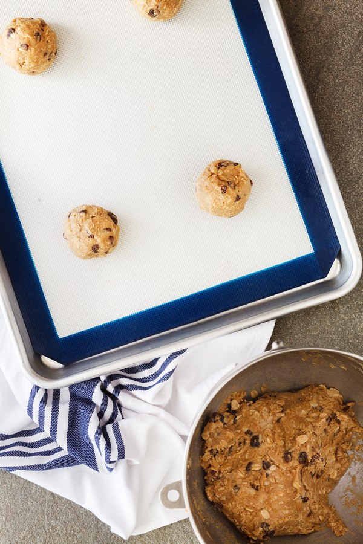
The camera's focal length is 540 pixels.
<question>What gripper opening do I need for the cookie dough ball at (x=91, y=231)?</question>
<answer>5.4 centimetres</answer>
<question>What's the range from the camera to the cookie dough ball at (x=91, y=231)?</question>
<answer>51.2 centimetres</answer>
